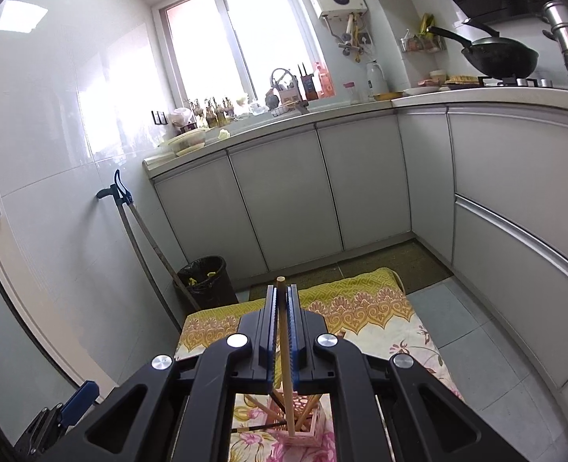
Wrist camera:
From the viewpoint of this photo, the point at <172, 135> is 138.8 centimeters away.
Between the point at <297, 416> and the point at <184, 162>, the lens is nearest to the point at <297, 416>.
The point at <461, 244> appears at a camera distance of 75.6 centimeters.
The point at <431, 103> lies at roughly 64.5 centimeters from the camera.
